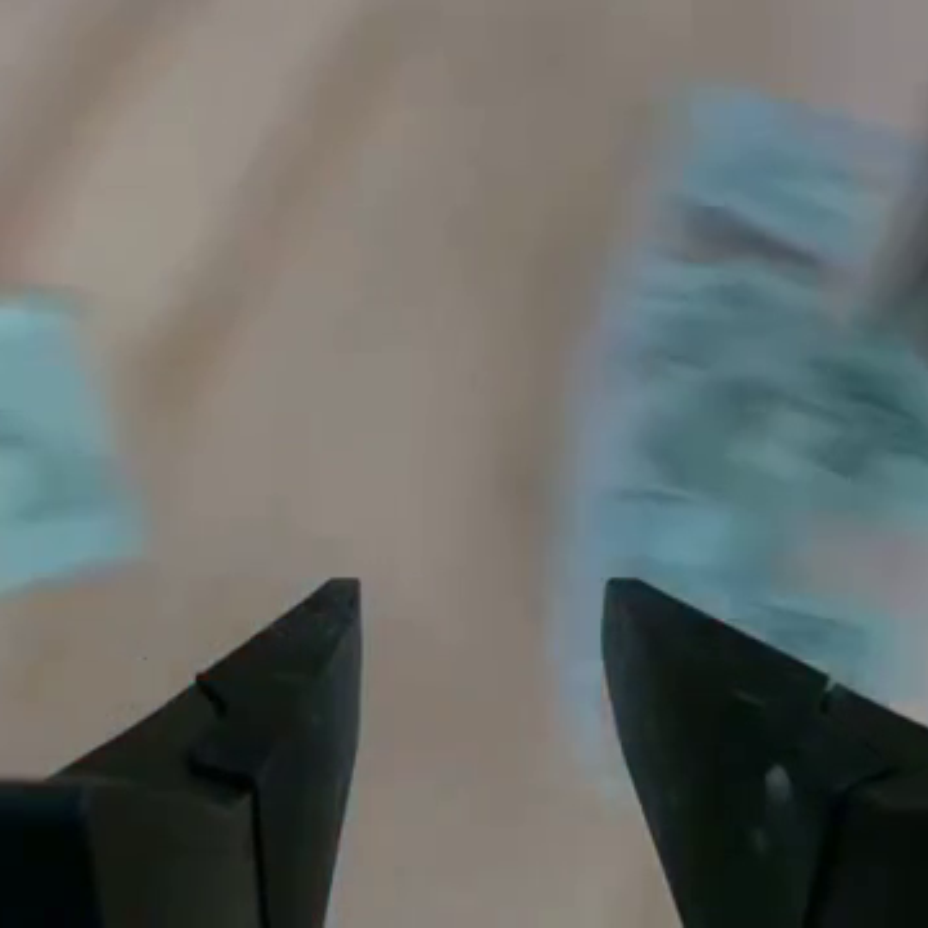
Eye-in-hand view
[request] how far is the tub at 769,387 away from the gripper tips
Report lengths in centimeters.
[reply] 14.1 centimeters in a straight line.
